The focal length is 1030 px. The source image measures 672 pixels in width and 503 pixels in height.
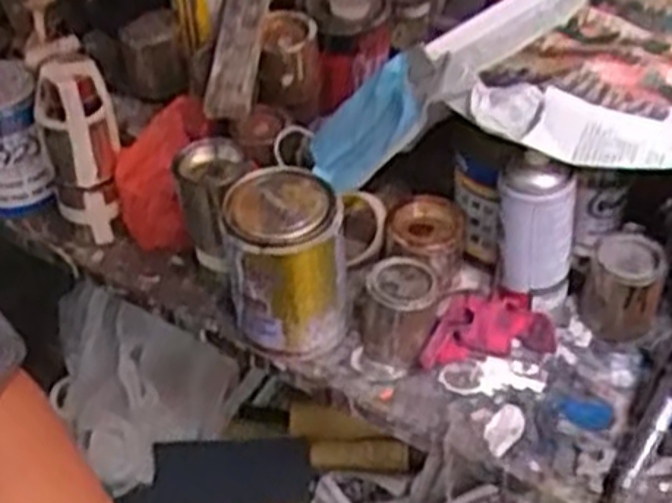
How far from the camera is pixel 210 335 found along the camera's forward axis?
0.985m

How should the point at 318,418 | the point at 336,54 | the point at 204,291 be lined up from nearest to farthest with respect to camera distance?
the point at 204,291
the point at 336,54
the point at 318,418

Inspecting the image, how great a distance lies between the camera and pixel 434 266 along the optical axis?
3.033 feet

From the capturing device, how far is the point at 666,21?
1.004 meters

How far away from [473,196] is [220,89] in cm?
27.4

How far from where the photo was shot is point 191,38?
43.58 inches

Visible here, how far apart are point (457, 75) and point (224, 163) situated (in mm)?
228

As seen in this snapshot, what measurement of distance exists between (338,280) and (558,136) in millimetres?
222

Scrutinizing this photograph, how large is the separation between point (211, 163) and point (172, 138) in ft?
0.336

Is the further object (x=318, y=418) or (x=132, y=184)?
(x=318, y=418)

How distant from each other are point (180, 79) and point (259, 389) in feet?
1.818

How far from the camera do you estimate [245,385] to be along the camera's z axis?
1512 millimetres

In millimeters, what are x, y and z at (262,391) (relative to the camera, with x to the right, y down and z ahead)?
(-106, 203, 1497)

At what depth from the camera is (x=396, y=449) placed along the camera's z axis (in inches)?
55.38

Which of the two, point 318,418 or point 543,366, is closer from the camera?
point 543,366

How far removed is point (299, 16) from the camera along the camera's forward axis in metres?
1.097

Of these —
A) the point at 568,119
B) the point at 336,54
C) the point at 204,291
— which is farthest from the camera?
the point at 336,54

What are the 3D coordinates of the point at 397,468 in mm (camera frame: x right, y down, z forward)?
(83, 295, 1402)

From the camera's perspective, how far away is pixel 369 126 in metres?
1.009

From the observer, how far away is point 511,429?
87.9 centimetres

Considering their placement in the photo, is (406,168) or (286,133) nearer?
(286,133)

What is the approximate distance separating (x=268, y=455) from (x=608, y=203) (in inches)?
25.61

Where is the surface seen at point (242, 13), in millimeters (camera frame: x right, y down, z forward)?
(-97, -246, 1068)
